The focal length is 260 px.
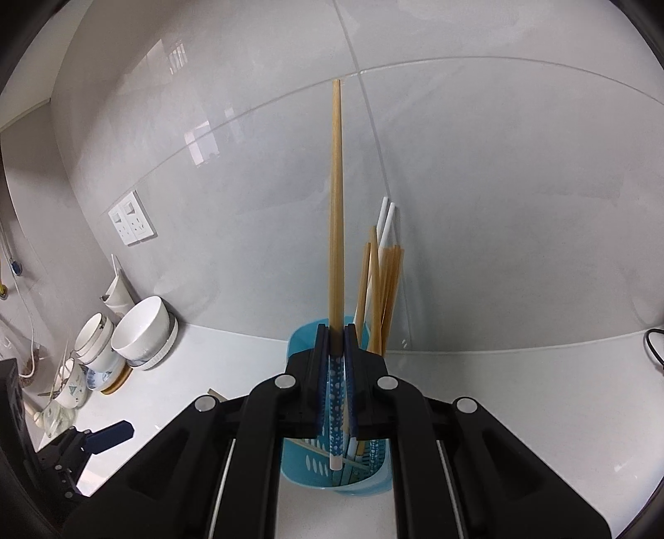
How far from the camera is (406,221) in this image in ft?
0.706

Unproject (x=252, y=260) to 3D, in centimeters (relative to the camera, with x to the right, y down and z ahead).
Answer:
(-10.7, -1.4, 30.7)

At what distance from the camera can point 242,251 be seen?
0.991 feet

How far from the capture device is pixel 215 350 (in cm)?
43.1

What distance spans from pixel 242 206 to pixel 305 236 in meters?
0.078

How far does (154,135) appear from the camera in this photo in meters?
0.226

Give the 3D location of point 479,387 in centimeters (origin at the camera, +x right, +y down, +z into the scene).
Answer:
(17.2, 14.2, 25.3)

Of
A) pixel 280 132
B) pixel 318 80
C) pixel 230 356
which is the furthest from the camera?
pixel 230 356

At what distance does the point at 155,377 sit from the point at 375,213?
0.533 metres

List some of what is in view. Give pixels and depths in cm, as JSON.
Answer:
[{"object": "held chopstick", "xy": [336, 207], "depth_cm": 12.6}, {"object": "holder", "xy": [303, 464], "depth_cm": 16.2}]

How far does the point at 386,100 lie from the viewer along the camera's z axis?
6.16 inches

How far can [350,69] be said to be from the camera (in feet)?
0.481

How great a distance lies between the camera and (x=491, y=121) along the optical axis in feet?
0.455

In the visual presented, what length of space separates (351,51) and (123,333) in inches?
27.96

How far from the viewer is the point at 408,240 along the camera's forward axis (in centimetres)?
22.6

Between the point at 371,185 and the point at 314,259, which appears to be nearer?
the point at 371,185

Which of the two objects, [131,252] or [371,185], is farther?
[131,252]

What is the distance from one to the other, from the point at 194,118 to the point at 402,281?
0.282 m
